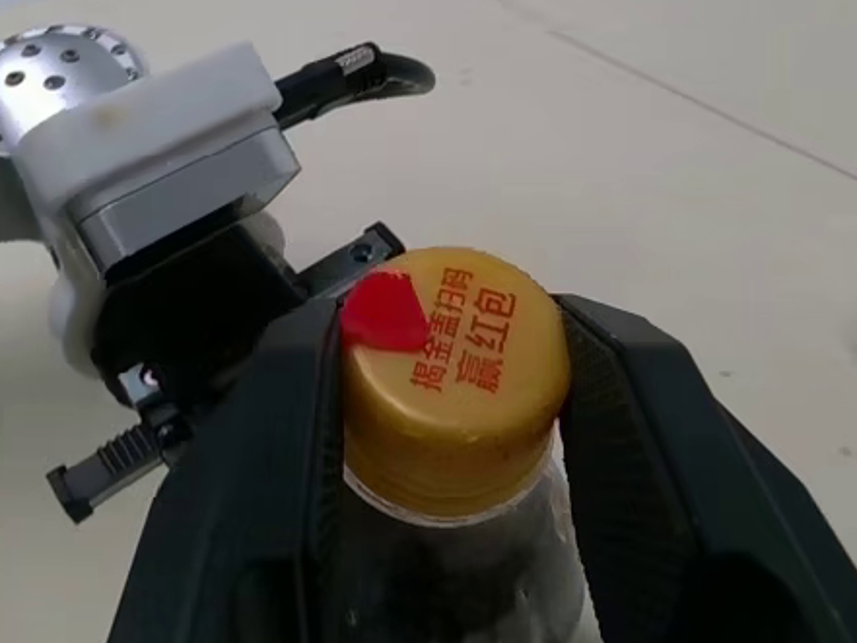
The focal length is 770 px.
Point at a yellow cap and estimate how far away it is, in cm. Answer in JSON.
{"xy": [447, 418], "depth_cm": 8.2}
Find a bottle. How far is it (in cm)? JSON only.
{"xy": [461, 577], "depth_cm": 11.0}
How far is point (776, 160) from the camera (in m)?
0.350
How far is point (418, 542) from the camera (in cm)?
10.4
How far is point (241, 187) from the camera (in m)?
0.142
